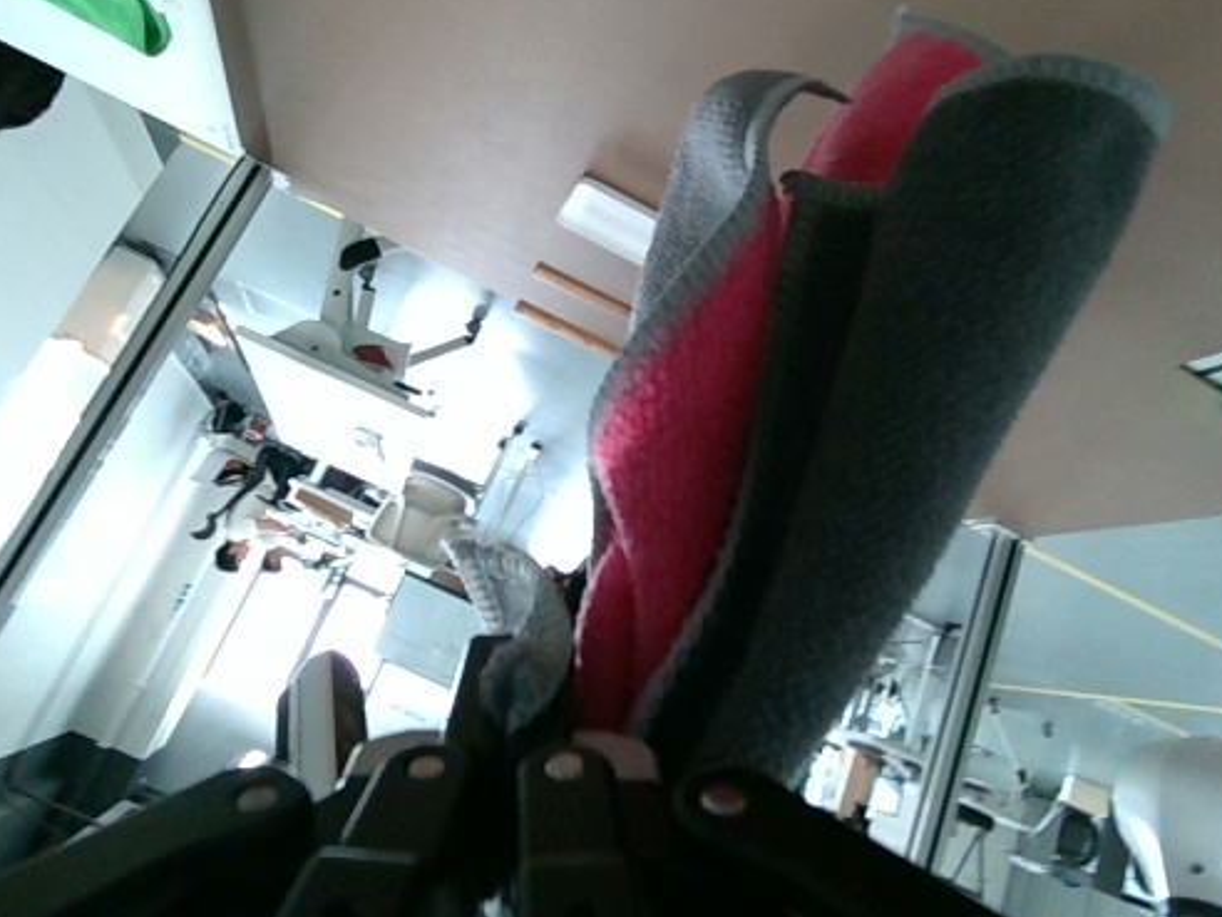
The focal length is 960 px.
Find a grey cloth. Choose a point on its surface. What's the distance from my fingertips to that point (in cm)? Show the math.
Where the fingertips would meet: pixel (526, 694), depth ≈ 16.4 cm
Grey cloth: pixel (1012, 192), depth ≈ 13.8 cm
Ahead = object depth - fingertip depth = 13.8 - 16.4 = -2.6 cm
Right of the fingertips ≈ 7.1 cm
Down from the fingertips ≈ -8.2 cm
Total distance = √(ahead² + right² + down²) = √((-2.6)² + 7.1² + (-8.2)²) = 11.2 cm
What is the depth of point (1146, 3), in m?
0.526
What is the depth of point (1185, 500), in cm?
107.5
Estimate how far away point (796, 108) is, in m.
0.592
